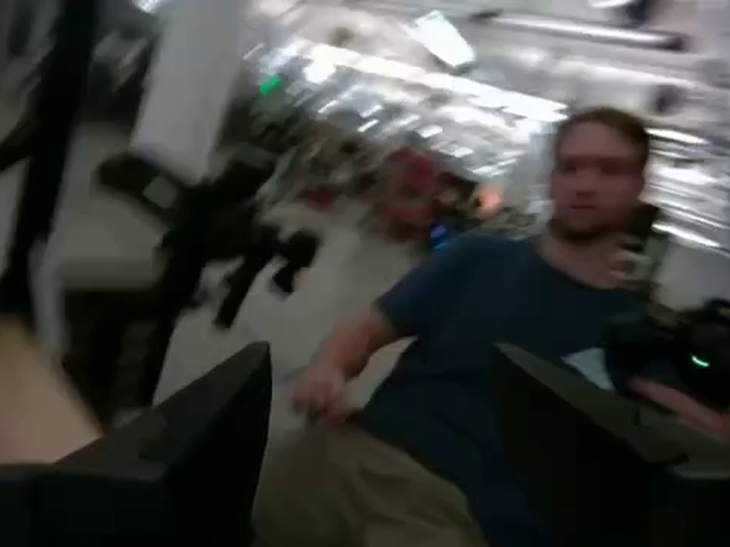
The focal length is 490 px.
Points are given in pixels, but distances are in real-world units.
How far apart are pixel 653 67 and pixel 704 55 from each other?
0.950 ft

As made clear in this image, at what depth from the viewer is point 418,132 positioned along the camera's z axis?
3.84 metres

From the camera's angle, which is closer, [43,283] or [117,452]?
[117,452]

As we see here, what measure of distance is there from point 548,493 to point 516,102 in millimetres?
4060

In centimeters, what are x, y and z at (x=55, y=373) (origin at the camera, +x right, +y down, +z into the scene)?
(-41.5, 13.3, 63.2)

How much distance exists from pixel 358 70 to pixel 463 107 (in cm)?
84.7

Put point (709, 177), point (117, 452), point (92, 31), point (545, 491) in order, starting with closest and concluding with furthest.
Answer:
point (117, 452) < point (545, 491) < point (92, 31) < point (709, 177)

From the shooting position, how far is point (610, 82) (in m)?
3.66

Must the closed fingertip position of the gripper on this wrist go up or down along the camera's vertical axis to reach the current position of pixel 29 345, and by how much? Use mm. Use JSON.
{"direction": "down", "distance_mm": 81}

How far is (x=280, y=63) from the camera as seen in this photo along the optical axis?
12.150ft

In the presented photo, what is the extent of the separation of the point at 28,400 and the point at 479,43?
154.39 inches

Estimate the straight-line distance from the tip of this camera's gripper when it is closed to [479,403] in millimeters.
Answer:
585

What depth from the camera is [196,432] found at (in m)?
0.07

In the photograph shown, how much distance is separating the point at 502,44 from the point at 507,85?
0.987ft

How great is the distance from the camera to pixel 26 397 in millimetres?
572

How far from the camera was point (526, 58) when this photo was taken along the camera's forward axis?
3.76m

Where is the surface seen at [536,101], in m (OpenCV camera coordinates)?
(1.268, -1.285, 3.740)

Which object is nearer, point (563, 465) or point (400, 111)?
point (563, 465)

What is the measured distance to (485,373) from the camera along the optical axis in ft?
2.18

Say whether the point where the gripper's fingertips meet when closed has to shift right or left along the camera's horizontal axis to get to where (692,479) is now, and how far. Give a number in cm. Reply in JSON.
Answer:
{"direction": "right", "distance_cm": 3.2}

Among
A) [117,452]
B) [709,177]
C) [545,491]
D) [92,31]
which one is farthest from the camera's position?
[709,177]

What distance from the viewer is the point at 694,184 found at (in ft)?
11.14

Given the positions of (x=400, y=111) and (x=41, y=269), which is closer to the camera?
(x=41, y=269)

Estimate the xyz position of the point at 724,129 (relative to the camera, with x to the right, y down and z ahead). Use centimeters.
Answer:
(233.6, -93.5, 332.0)

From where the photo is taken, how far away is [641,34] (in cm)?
350.2

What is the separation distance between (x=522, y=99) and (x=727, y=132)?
1.31 meters

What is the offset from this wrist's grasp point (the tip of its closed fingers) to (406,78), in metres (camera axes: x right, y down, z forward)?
(0.310, -1.512, 3.681)
